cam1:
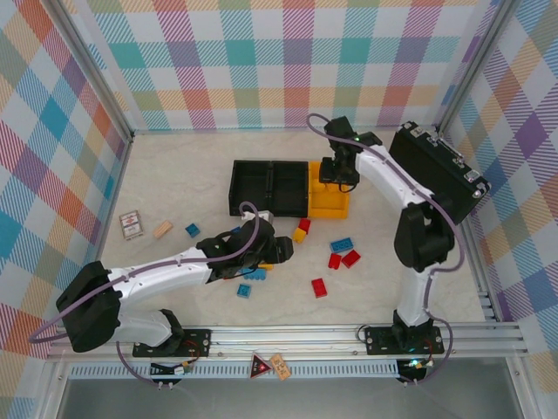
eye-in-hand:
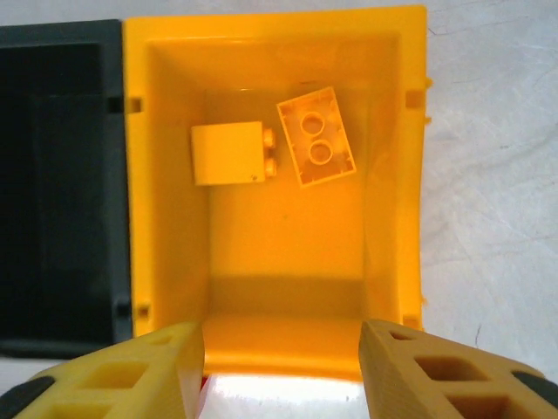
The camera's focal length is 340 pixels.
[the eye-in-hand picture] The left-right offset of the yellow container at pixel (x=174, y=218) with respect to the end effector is 5.1cm left.
